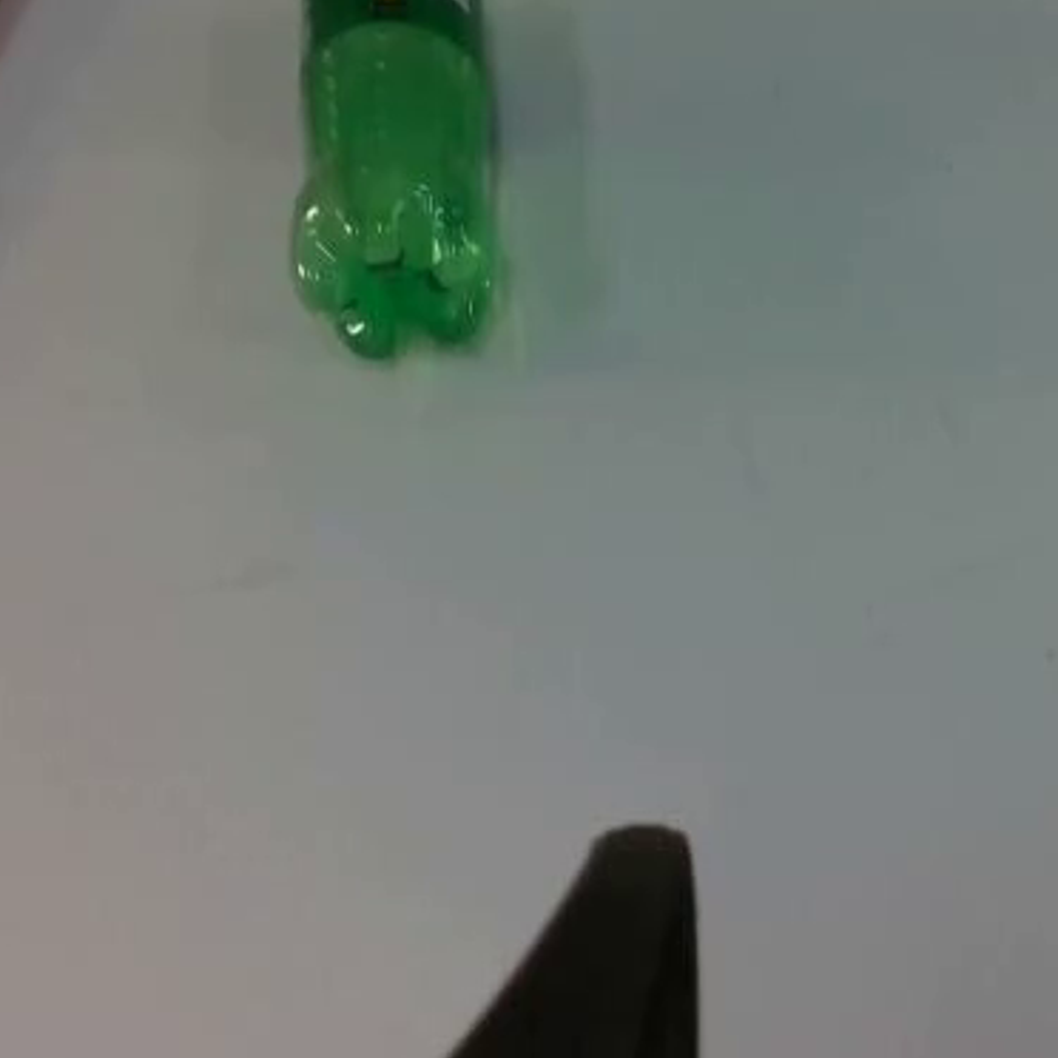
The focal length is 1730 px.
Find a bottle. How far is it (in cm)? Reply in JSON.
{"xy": [393, 237], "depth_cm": 51.5}
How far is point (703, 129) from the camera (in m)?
0.616
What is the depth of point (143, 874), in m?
0.437
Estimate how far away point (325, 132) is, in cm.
54.2
